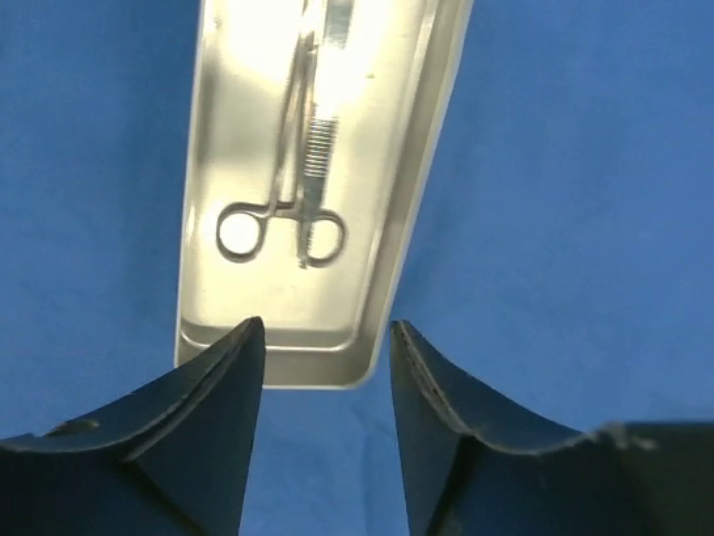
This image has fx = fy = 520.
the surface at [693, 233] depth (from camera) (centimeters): 28.7
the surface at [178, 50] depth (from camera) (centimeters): 18.3
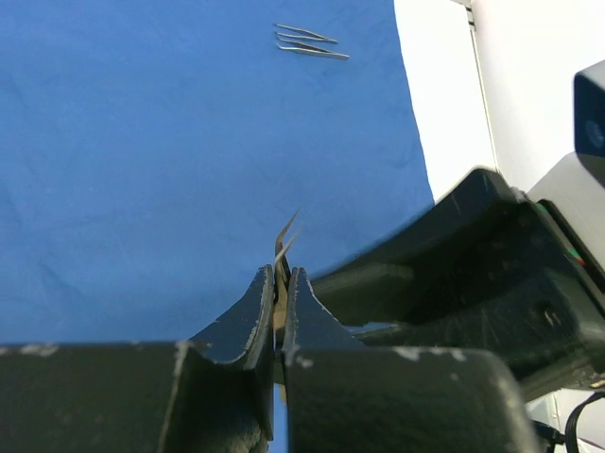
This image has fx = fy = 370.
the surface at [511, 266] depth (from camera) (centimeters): 14.7
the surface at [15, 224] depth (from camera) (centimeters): 29.1
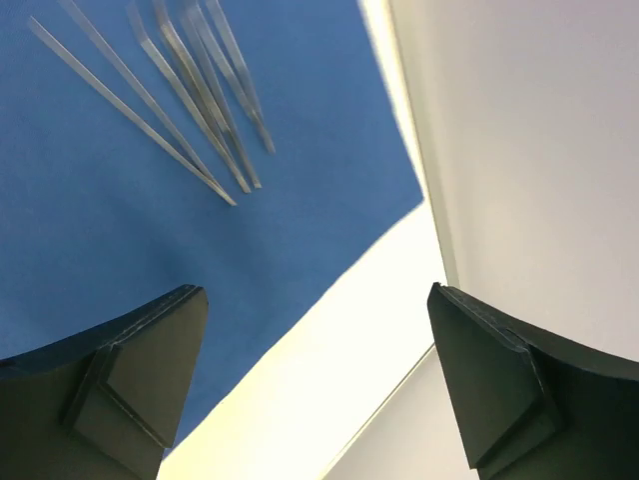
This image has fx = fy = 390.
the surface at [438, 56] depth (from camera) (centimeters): 31.9
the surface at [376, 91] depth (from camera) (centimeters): 31.5
